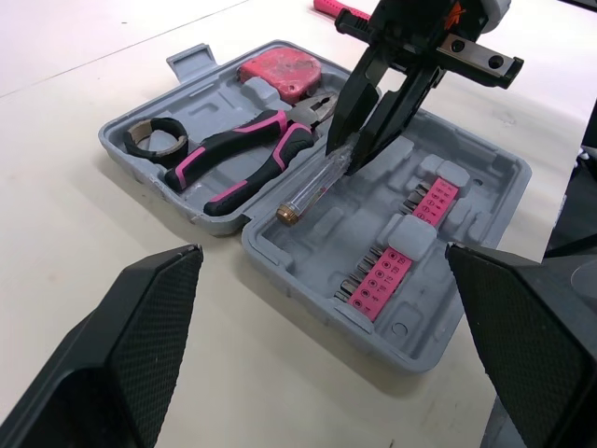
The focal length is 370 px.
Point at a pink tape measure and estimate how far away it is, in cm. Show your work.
Position in the image: (281, 74)
Endpoints: (252, 58), (317, 87)
Size in pixels = sqrt((317 - 252)**2 + (87 - 58)**2) = 71 px
True size ~ 6.1 cm
Depth = focal length * true size / size in pixels = 370 * 6.1 / 71 = 31.8 cm
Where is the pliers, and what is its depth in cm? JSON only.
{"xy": [222, 147], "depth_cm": 24.7}
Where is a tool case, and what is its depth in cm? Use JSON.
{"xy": [309, 251], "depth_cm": 20.8}
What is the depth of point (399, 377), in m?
0.18
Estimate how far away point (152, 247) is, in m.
0.21
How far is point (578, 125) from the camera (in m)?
0.33
